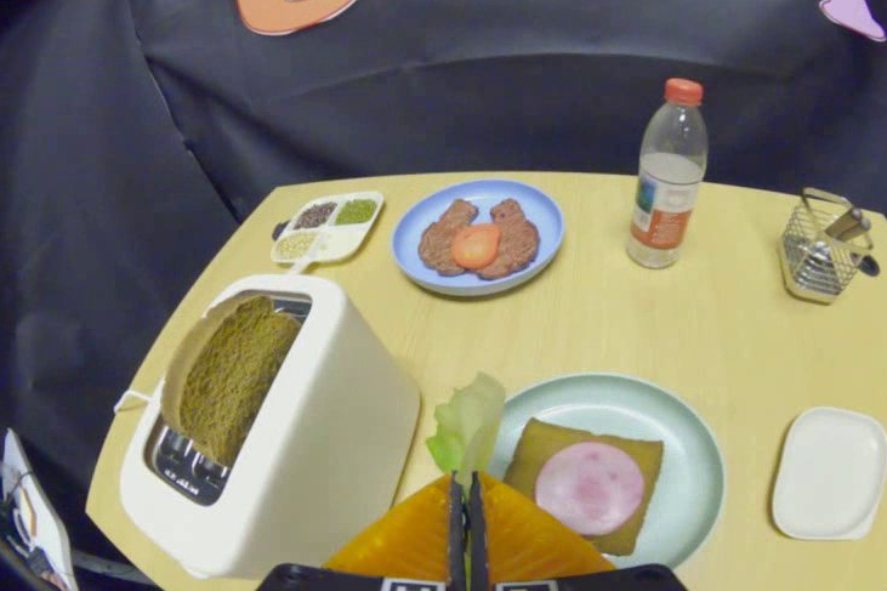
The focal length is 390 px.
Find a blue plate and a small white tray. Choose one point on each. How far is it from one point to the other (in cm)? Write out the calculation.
Blue plate: pixel (483, 192), depth ≈ 51.5 cm
Small white tray: pixel (344, 234), depth ≈ 49.6 cm
Difference in the image plane ≈ 20.0 cm
Depth difference = 51.5 - 49.6 = 1.9 cm
Total distance = √(difference in the image plane² + depth difference²) = √(20.0² + 1.9²) = 20.1 cm
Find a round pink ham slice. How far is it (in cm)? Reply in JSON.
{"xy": [591, 477], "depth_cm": 23.4}
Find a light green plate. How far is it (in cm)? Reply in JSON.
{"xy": [613, 404], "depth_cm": 29.0}
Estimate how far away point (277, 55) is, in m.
0.501
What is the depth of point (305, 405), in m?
0.178
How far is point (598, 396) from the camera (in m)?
0.295
